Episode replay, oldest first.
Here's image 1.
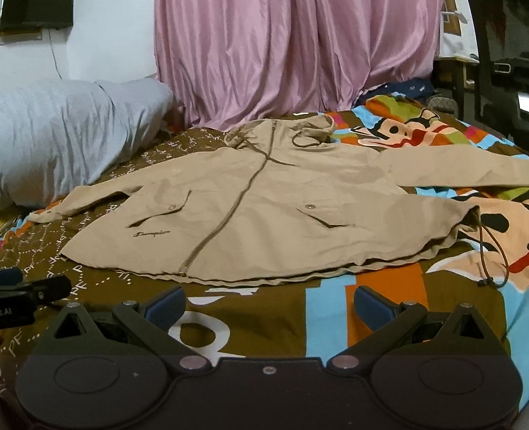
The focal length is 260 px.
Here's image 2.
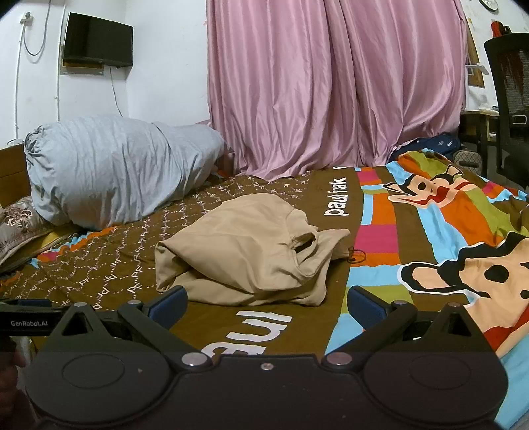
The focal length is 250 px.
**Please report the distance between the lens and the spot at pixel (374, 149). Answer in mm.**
1276 mm.

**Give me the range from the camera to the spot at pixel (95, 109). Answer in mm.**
1317 mm.

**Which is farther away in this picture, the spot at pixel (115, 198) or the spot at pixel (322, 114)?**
The spot at pixel (322, 114).

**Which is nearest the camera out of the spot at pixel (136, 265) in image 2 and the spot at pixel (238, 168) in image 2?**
The spot at pixel (136, 265) in image 2.

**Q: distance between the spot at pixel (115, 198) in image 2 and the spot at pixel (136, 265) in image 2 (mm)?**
471 mm.

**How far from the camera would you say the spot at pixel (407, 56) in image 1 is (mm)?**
1093 mm.

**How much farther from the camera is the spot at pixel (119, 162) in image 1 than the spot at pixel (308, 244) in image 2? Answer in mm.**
479 mm.

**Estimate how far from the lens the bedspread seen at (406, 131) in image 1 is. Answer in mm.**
655 mm.

